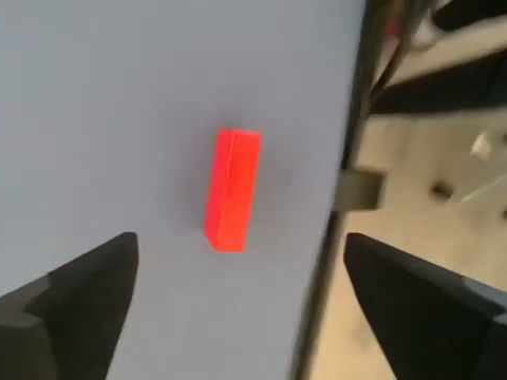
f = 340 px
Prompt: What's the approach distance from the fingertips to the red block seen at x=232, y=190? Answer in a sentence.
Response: Along where the gripper points, the separation between its tips and the red block seen at x=232, y=190 is 70 millimeters.

